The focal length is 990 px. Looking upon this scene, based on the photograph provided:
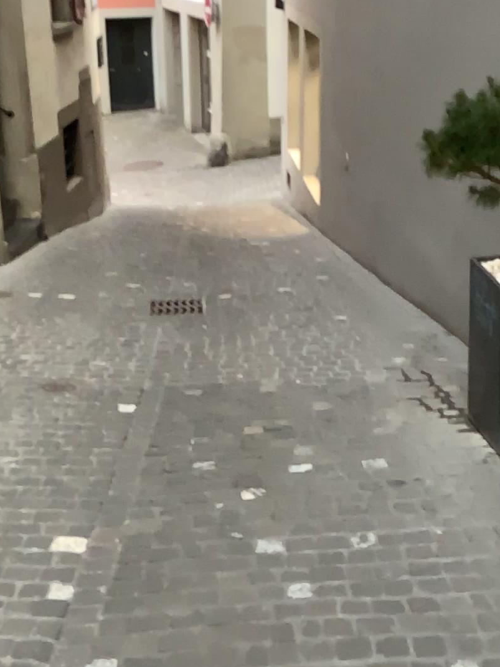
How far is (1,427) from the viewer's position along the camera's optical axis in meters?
4.41

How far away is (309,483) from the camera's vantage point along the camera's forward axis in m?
3.79

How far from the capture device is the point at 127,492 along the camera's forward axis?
3756 mm

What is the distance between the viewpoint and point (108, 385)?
5015mm

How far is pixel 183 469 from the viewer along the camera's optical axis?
13.0 feet

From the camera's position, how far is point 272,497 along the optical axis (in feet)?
12.1

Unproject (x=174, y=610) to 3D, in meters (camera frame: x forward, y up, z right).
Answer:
(2.91, -0.80, -0.22)

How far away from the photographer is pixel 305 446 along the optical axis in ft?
13.7

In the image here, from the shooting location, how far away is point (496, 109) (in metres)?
3.76

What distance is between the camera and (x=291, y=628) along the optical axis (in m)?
2.78
